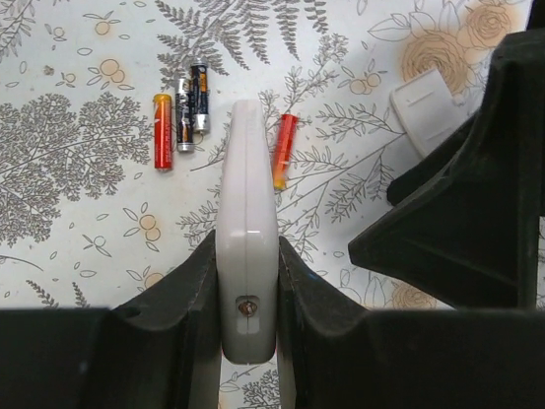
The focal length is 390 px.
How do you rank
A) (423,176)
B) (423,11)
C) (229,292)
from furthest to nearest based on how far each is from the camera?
(423,11), (423,176), (229,292)

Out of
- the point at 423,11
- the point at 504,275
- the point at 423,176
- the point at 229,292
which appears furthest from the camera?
the point at 423,11

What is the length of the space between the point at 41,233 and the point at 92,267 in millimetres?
37

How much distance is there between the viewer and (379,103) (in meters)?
0.234

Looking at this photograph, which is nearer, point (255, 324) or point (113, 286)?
point (255, 324)

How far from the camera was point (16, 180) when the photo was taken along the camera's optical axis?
22.4cm

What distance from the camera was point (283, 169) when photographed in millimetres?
229

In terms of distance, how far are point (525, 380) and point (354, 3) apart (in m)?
0.242

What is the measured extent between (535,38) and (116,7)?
0.216m

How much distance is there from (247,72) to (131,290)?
0.149 meters

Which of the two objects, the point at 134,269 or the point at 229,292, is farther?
the point at 134,269

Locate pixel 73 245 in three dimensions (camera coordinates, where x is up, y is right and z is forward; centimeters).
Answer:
(-2.5, -12.0, 22.7)

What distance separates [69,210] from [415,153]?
211 mm

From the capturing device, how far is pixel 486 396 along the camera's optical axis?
3.1 centimetres

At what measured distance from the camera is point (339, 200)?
235mm

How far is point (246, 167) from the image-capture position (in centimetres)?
12.7

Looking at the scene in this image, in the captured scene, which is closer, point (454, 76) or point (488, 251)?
point (488, 251)

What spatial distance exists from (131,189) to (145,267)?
0.156ft

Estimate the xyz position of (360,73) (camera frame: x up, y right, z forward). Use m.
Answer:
(0.079, 0.053, 0.233)

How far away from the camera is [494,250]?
14.1 cm

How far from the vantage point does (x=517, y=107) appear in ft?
0.345

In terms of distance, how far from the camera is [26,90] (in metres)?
0.223

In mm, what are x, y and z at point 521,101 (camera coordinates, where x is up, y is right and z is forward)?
(27, 65, 103)
